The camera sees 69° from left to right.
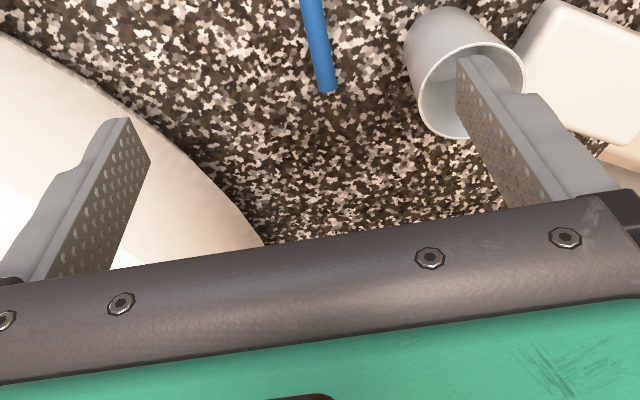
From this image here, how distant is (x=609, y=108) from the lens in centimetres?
35.7

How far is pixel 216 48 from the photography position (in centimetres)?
34.3

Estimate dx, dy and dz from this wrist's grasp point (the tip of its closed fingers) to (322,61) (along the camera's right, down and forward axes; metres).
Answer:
(0.011, -0.070, 0.176)

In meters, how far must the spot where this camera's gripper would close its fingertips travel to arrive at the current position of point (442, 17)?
0.197

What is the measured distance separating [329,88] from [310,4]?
63 millimetres

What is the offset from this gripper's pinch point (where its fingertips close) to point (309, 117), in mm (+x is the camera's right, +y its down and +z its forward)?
(0, -38, 222)

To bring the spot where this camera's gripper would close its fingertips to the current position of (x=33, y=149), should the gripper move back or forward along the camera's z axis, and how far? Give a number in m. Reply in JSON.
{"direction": "forward", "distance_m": 0.111}

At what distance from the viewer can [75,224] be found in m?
0.119

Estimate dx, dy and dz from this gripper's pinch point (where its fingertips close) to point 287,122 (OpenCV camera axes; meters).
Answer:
(-0.018, -0.034, 0.224)

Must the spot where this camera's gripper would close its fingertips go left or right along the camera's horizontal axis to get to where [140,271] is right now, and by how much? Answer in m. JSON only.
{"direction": "left", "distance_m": 0.023}

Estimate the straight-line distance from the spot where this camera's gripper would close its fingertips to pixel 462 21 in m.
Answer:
0.190

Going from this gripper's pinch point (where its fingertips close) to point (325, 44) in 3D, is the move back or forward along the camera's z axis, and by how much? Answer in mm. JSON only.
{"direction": "forward", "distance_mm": 169}

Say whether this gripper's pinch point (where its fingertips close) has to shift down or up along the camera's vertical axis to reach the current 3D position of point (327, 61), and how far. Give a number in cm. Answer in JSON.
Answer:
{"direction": "up", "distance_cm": 7.0}

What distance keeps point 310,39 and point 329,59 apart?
2.0 centimetres

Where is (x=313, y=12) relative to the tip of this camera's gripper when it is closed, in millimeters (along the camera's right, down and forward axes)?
(4, -96, 153)

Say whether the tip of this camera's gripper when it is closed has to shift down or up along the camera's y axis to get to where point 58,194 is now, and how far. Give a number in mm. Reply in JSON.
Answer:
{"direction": "down", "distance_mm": 29}

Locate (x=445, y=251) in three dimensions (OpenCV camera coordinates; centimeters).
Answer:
(2.0, 0.8, 7.4)

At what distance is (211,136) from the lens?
391 millimetres

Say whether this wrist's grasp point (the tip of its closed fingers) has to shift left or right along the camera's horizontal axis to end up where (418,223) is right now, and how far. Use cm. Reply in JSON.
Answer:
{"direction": "right", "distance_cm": 2.6}
